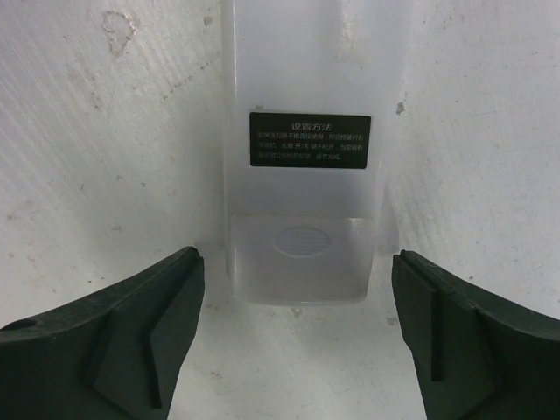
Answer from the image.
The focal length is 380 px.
If I drew a straight line from pixel <349, 76> to pixel <499, 85>, how long would it be, in centimeters? Round it.
6
I'd like the distance from the camera to pixel <405, 97>. Use centimeters. Round it.
13
how far is pixel <446, 149> from pixel <31, 86> in real life
Use centimeters. Round it.
14
What's the as-the-crow-flies distance from pixel <405, 97> to pixel <458, 106>, in centimeters? Round it.
2
Okay, pixel <31, 86> versus pixel <151, 293>: which one's closer to the camera?
pixel <151, 293>
